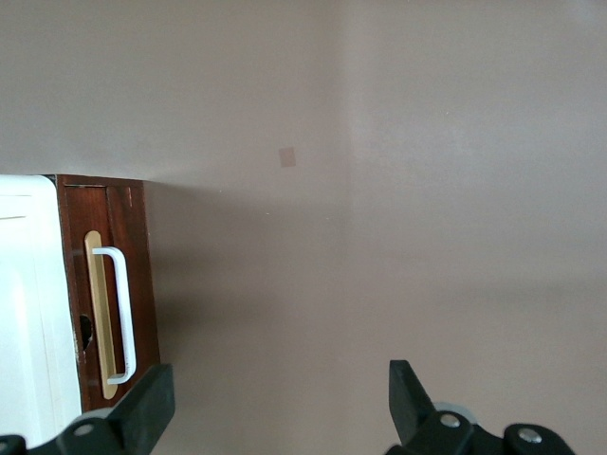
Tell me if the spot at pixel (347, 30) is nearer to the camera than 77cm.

Yes

